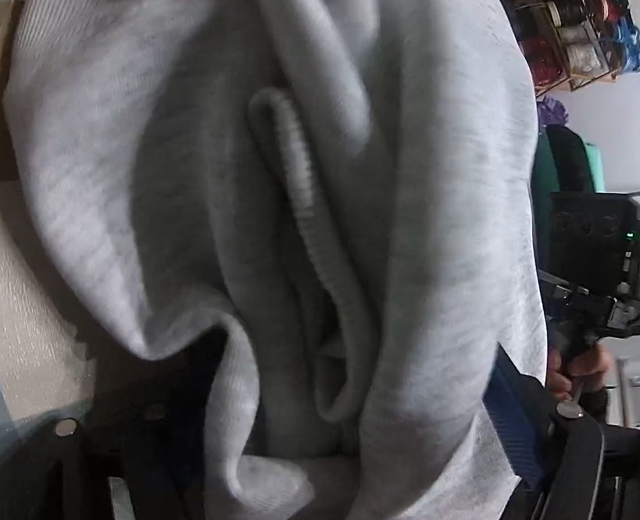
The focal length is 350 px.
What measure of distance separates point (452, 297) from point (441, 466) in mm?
47

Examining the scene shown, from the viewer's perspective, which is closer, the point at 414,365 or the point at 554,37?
the point at 414,365

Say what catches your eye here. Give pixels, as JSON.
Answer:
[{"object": "grey sweatshirt", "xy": [182, 105]}]

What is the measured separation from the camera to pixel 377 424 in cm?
7.4

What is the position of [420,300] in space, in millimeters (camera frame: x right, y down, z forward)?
(21, 8, 69)

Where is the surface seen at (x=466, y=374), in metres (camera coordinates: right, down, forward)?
(0.034, 0.027, 0.073)

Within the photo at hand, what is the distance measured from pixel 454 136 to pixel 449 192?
0.013 metres

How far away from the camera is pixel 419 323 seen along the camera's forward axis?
0.070 m

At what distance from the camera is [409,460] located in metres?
0.075

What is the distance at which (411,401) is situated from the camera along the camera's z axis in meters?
0.071

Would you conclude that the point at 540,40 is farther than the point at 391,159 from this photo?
Yes

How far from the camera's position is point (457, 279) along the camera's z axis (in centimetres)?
6.9

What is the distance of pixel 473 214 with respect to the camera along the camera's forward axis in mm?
69

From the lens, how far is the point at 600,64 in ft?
2.586

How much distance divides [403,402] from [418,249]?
3.4 cm

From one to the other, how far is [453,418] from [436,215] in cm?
4.9

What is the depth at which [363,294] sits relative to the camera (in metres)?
0.078
